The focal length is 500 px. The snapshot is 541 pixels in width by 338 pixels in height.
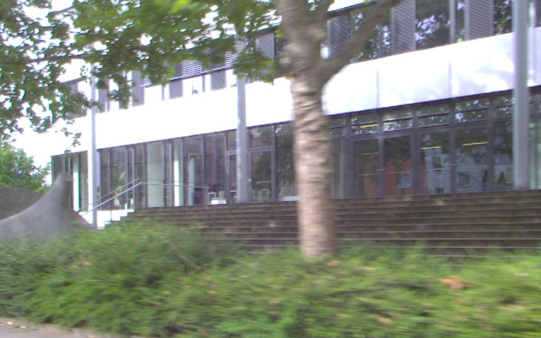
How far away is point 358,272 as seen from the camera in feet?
16.7

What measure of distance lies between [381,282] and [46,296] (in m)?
4.60

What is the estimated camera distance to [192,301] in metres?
5.71

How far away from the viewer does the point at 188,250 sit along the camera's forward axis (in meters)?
7.29

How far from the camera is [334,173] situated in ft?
17.9

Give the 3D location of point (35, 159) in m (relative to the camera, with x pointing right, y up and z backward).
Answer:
(-22.38, 0.85, -48.81)

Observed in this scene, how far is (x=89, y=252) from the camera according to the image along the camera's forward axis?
7.08 metres

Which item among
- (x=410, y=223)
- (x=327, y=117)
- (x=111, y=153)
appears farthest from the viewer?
(x=111, y=153)

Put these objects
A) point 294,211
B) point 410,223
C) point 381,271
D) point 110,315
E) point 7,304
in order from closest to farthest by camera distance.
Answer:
point 381,271
point 110,315
point 7,304
point 410,223
point 294,211

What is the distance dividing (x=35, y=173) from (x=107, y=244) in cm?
4779

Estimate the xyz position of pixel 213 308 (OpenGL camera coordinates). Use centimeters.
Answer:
(-63, -148, -544)

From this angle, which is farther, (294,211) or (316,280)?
(294,211)

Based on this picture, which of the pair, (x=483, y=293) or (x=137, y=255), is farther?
(x=137, y=255)

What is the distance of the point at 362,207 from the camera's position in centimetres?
1342

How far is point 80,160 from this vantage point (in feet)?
90.5

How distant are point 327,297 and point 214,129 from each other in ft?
58.8

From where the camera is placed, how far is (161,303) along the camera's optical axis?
19.5 ft

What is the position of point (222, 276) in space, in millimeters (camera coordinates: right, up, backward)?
(-592, -1268, -6079)

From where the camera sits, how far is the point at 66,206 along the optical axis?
32.4 ft

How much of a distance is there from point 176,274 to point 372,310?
2727 millimetres

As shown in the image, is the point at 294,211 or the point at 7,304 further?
the point at 294,211

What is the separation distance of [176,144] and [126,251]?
18226mm

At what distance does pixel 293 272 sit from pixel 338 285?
62 centimetres
